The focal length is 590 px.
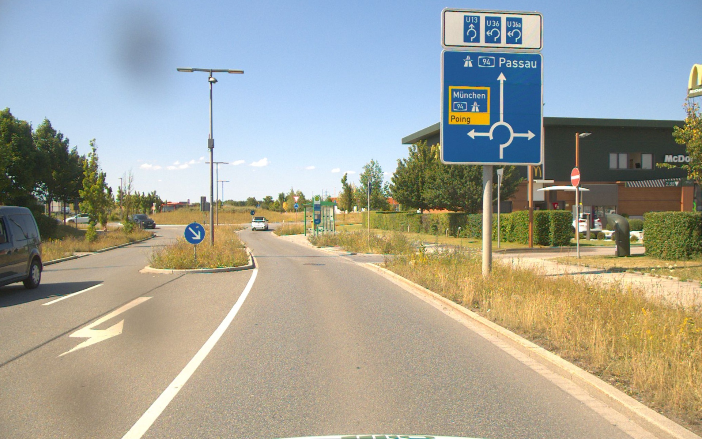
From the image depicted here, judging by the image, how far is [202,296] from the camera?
1158cm

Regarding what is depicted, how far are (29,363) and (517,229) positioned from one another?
25.8 meters

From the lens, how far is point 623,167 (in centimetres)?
5503

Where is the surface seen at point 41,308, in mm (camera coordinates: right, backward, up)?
(-5576, -10448, -1557)

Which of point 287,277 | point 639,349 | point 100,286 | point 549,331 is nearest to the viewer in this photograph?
point 639,349

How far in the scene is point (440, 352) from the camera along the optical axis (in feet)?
22.7

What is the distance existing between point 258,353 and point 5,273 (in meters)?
7.51

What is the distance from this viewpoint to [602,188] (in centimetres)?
5297

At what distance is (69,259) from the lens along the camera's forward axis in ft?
79.3

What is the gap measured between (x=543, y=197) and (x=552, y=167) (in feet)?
9.08

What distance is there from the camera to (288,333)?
7949 millimetres

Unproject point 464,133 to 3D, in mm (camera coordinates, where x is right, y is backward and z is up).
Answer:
(2567, -14049, 1863)

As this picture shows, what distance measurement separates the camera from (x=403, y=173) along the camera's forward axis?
44.6 meters

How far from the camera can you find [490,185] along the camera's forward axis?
1346 inches

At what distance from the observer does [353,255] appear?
25.2m

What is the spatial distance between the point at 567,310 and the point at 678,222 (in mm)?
13009

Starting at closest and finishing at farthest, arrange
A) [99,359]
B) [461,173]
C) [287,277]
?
[99,359] → [287,277] → [461,173]

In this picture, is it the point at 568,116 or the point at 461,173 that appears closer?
the point at 461,173

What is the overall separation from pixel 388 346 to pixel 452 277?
5.72m

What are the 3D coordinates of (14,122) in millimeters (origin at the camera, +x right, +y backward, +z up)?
(-22781, -39323, 5919)

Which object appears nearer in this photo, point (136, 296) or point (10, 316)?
point (10, 316)

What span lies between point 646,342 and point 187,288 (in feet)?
30.8
